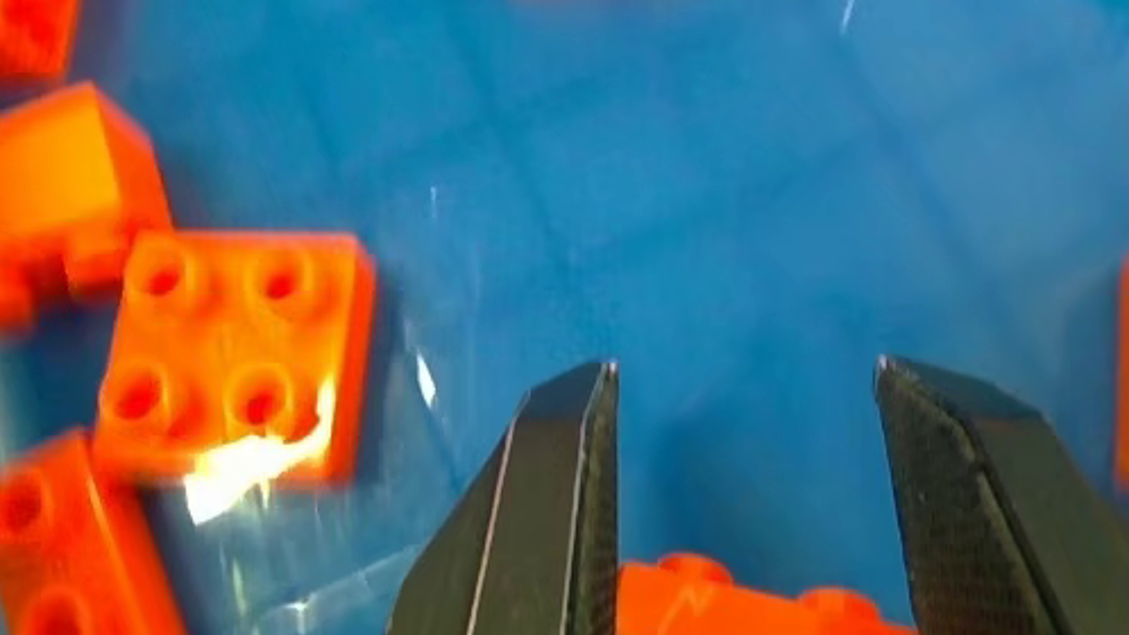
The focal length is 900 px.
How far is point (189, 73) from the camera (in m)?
0.151
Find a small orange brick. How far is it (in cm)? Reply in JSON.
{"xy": [241, 343], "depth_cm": 12.0}
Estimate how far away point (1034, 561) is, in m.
0.064
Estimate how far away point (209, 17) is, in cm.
15.5
